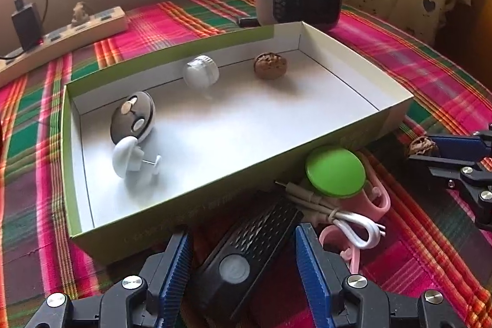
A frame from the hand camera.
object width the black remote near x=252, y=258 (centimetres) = 2
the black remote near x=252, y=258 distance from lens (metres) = 0.11
